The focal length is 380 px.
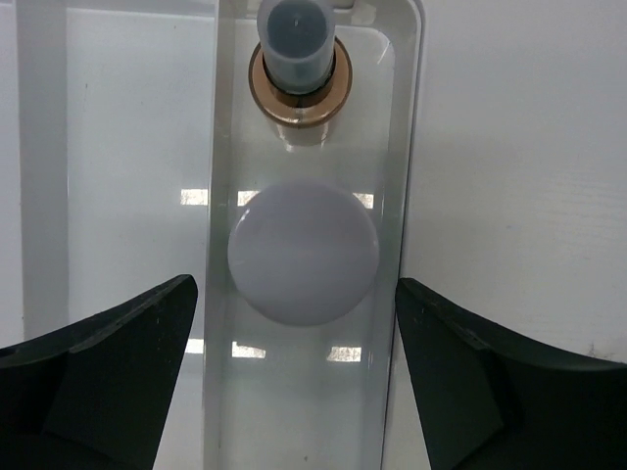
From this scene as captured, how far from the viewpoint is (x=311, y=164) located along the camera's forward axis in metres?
0.187

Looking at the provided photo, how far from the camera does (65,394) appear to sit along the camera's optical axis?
73mm

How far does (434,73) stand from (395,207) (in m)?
0.067

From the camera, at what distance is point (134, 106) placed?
0.600 feet

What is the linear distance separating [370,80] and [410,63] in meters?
0.021

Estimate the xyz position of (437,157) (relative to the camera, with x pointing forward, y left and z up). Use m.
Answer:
(0.189, -0.063, 0.042)

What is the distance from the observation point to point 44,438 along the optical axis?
0.068 meters

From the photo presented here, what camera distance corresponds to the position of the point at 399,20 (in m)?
0.181

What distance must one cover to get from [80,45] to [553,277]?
0.260m

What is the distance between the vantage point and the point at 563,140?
188 millimetres

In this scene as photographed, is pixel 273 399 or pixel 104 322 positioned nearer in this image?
pixel 104 322

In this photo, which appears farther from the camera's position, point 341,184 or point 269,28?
point 341,184

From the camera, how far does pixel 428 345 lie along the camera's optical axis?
111 millimetres

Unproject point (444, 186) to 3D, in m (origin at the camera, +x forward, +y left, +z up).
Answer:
(0.191, -0.067, 0.028)

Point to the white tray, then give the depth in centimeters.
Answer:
(388, 196), 19.0 centimeters

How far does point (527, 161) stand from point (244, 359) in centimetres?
17.5

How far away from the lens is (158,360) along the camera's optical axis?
116mm

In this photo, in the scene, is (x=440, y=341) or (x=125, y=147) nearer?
(x=440, y=341)
